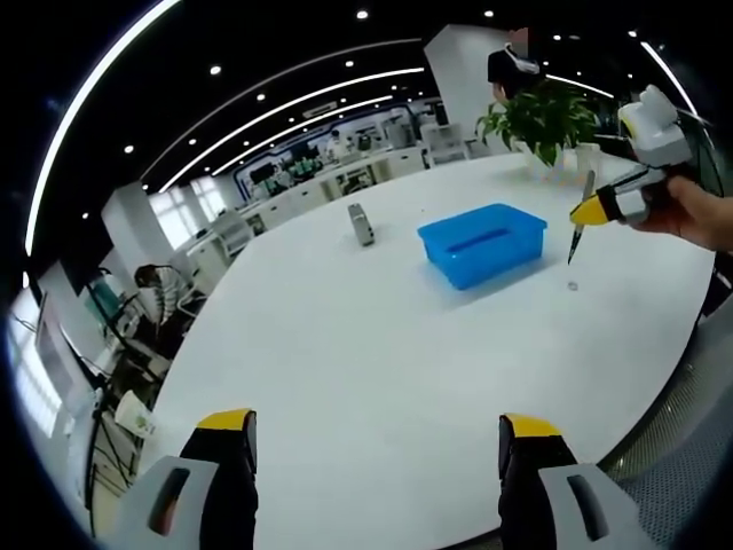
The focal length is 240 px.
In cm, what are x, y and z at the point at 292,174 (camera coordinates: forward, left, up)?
(468.4, 197.5, 276.5)

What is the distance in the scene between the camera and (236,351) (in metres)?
0.35

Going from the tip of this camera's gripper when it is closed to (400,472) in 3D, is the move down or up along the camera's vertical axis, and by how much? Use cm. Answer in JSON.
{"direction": "down", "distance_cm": 8.0}

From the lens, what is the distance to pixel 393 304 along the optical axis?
32.5cm

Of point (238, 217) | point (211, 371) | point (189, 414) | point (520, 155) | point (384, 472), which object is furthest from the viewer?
point (238, 217)

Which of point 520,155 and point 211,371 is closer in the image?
point 211,371

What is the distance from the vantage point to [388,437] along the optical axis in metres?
0.18

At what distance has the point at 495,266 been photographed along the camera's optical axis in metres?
0.29

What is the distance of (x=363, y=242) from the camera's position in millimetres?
496

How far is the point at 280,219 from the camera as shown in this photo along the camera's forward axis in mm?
2497

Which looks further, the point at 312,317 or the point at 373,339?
the point at 312,317

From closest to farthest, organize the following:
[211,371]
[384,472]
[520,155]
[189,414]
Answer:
1. [384,472]
2. [189,414]
3. [211,371]
4. [520,155]

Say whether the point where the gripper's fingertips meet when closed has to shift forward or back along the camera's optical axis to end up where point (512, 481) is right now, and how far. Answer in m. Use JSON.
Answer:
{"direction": "back", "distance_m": 0.062}

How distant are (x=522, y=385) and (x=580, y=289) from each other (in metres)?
0.16

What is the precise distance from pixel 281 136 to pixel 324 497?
20.118 feet

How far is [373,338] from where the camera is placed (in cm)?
28.5

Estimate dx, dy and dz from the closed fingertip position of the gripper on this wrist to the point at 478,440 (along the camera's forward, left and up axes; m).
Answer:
(0.041, -0.074, -0.055)

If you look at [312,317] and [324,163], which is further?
[324,163]

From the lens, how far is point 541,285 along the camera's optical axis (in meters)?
0.26

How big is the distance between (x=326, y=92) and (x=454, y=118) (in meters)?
3.20

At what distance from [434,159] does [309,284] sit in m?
2.63

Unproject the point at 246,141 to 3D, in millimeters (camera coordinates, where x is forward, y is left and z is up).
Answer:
(4177, 3151, 3683)

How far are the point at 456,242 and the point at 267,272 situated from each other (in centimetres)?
47.3

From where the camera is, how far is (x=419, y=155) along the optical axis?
94.00 inches

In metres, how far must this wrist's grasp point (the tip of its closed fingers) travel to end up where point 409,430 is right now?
0.09

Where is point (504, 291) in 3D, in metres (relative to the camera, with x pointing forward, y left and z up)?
(0.275, -0.155, 0.007)

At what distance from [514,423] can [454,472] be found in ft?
0.33
